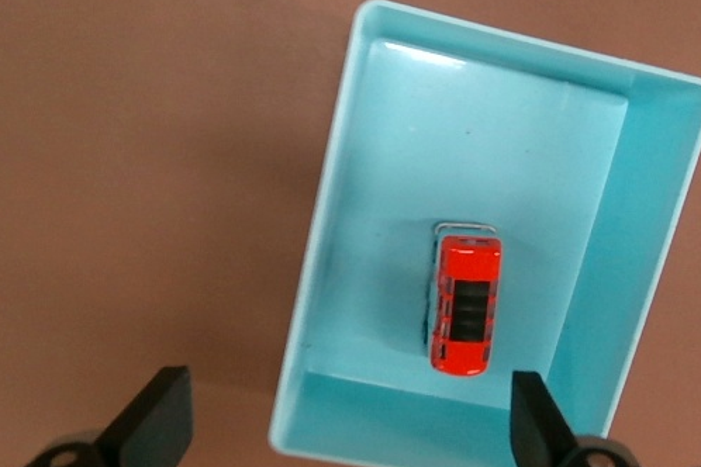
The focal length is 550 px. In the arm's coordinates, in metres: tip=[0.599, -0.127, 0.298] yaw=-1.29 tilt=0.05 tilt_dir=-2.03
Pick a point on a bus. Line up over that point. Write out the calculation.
Bus: at (466, 307)
Spot straight below the gripper: (363, 206)
Offset right in the image ≈ 0.077 m
Offset up in the image ≈ -0.068 m
Image right, in the arm's axes = (cos(yaw), sin(yaw)) = (cos(-1.29), sin(-1.29)) = (0.277, -0.961)
Image up, in the arm's axes = (-sin(yaw), cos(yaw)) = (0.961, 0.277)
Move = offset right × image right + offset up × image up = 0.077 × (0.277, -0.961) + (-0.068) × (0.961, 0.277) = (-0.044, -0.093) m
Goal = tip + move = (0.599, -0.127) + (-0.044, -0.093) = (0.555, -0.220) m
Distance to move = √((-0.044)² + (-0.093)²) = 0.103 m
Already lined up (within 0.02 m)? 0.103 ≥ 0.02, so no
